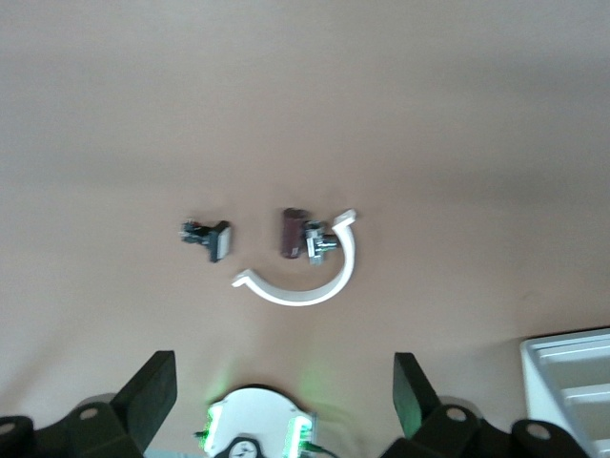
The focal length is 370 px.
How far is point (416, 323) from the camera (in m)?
0.547
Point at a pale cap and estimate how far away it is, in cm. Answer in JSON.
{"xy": [212, 238], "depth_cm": 47.7}
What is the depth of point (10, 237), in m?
0.555
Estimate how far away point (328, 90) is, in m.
0.401
